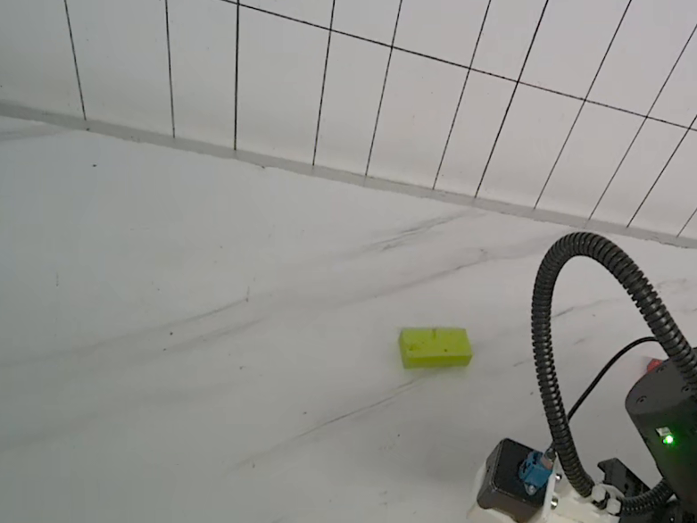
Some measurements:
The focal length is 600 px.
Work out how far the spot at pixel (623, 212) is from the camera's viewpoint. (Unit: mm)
701 mm from the camera.

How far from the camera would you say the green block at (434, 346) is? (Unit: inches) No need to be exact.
Looks like 20 in.

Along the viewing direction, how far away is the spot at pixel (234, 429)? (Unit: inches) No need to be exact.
Looks like 18 in.

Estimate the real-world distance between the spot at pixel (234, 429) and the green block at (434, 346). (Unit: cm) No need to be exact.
Straight line: 17 cm.

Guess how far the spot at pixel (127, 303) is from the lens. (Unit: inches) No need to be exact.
Around 20 in.

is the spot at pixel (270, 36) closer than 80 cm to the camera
yes

